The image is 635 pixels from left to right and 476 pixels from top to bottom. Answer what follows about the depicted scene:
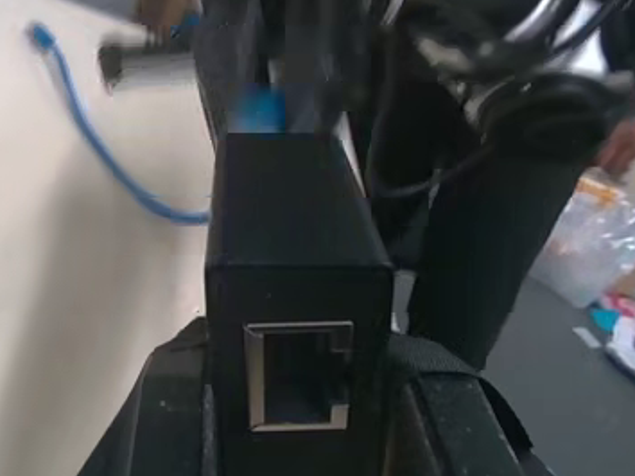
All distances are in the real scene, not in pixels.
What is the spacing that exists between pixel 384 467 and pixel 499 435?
0.02m

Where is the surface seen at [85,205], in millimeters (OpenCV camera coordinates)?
(-115, -16, 344)

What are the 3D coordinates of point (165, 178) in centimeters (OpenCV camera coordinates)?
(-8.8, -3.4, 40.8)

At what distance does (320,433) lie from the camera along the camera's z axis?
0.08 metres

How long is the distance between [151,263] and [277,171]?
24.0 cm

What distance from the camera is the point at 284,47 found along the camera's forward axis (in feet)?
0.57

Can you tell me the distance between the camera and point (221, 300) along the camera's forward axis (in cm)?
7.4

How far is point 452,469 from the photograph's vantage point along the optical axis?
0.06m

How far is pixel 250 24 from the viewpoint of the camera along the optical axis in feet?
0.58

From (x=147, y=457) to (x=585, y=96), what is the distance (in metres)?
0.30

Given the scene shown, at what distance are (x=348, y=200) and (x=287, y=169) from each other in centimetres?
1.3

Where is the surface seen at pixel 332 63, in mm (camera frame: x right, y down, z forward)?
(3, -41, 171)

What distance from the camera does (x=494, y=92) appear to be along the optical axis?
1.057 ft

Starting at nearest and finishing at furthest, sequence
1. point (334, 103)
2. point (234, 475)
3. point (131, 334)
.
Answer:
1. point (234, 475)
2. point (334, 103)
3. point (131, 334)

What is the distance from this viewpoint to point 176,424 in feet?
0.23

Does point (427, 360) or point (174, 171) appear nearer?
point (427, 360)

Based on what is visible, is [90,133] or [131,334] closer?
[131,334]

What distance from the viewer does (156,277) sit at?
319 millimetres

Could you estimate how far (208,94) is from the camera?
17.4 cm

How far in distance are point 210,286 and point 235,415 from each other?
15 millimetres

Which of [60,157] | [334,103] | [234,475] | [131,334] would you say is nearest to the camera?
[234,475]

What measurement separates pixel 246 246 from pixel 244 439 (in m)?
0.02

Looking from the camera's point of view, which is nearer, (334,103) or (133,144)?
(334,103)
